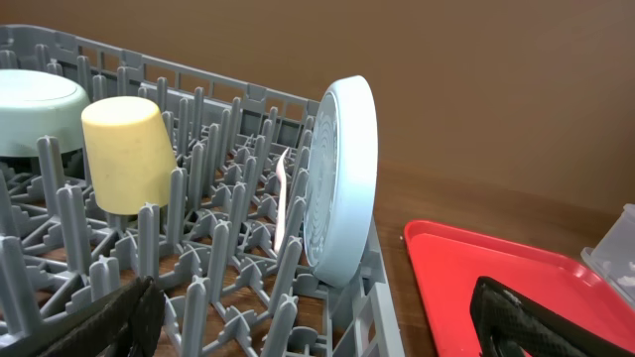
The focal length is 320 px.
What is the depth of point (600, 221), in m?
0.674
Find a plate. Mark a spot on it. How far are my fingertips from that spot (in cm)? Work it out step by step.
Where the fingertips would meet: pixel (314, 293), depth ≈ 9.5 cm
Plate: pixel (339, 178), depth ≈ 20.7 cm
Forward = object depth - fingertip depth = 20.7 - 9.5 = 11.2 cm
Right of the fingertips ≈ 1.5 cm
Down from the fingertips ≈ -3.4 cm
Straight-line distance = sqrt(forward^2 + right^2 + down^2) = sqrt(11.2^2 + 1.5^2 + (-3.4)^2) = 11.8 cm
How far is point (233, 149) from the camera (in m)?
0.479
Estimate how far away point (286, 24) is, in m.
0.524
